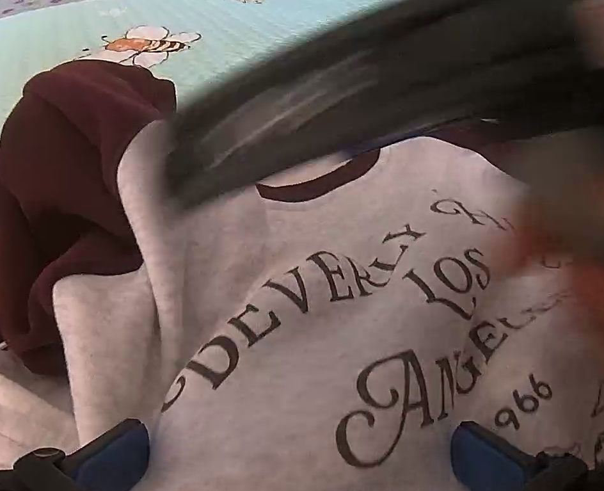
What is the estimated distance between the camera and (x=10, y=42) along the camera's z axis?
1.752ft

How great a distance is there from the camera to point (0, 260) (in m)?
0.157

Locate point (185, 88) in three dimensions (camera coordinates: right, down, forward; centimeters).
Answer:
(-10.3, -14.3, 40.5)

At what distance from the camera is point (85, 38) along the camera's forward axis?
1.765ft

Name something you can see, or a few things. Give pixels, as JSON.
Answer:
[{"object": "sweatshirt", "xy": [306, 325]}]

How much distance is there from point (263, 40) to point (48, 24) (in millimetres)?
354

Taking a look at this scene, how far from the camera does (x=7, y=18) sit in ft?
2.160

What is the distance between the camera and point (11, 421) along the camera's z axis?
5.52 inches

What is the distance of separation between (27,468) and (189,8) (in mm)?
761

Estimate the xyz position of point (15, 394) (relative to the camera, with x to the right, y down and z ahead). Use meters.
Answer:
(-0.106, 0.051, 0.147)

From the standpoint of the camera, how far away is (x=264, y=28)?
0.610m

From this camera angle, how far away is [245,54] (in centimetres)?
50.2

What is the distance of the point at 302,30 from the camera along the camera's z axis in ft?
2.043
